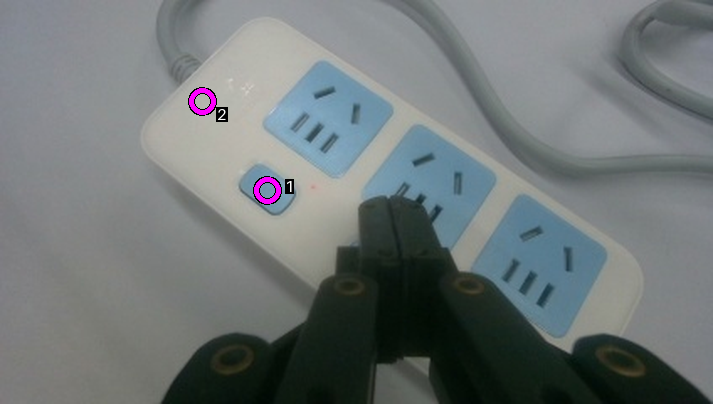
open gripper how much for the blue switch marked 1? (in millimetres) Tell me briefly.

Measured across, the blue switch marked 1 comes to 11mm.

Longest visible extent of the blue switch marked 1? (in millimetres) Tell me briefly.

The overall length of the blue switch marked 1 works out to 18mm.

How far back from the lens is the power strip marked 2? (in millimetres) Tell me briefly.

Relative to the camera, the power strip marked 2 sits at a depth of 128mm.

